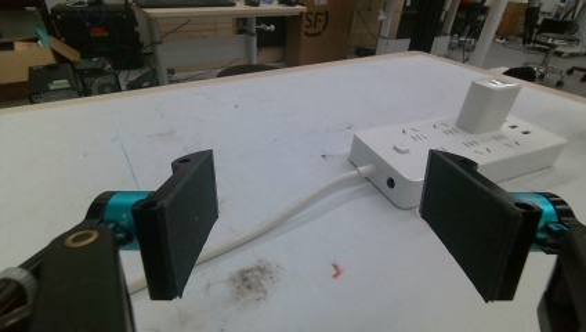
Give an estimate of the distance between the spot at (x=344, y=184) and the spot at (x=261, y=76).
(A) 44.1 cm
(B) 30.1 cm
B
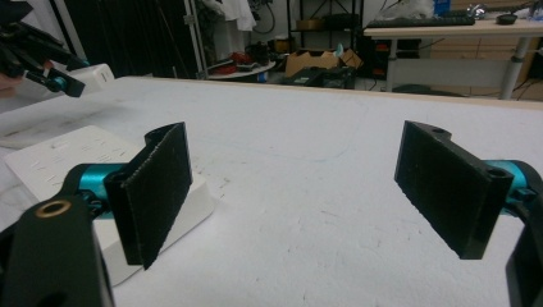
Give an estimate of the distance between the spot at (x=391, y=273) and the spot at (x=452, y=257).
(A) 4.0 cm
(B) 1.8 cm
A
